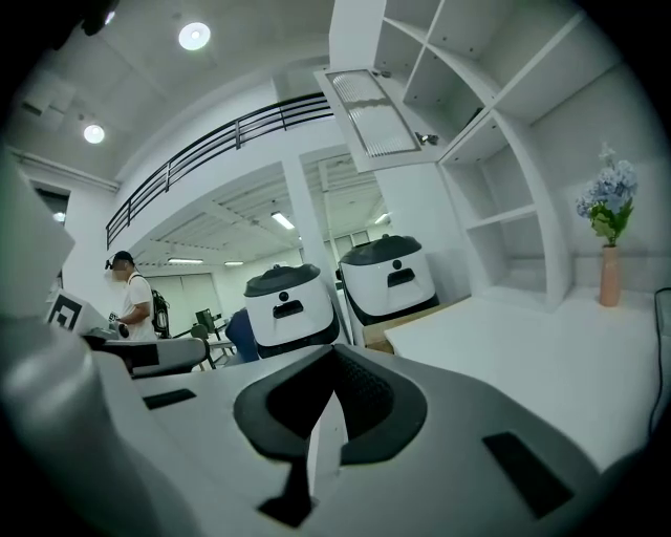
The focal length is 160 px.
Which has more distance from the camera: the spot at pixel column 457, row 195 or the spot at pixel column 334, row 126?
The spot at pixel column 334, row 126 is farther.

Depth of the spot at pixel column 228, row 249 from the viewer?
Looks like 4.14 meters.

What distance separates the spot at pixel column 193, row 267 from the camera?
It's roughly 4.24 meters from the lens.

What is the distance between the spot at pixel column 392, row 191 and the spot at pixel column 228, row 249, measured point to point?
Close to 4.64 meters.

